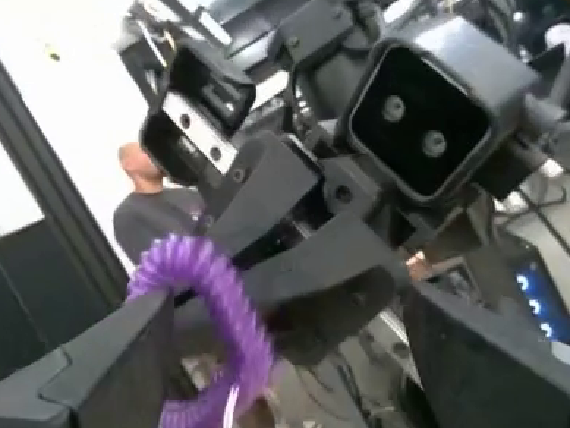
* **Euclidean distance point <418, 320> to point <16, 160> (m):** 0.478
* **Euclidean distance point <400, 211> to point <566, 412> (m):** 0.097
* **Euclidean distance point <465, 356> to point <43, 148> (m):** 0.483
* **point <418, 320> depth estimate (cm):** 10.1
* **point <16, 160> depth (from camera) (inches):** 18.3
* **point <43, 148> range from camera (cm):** 47.0
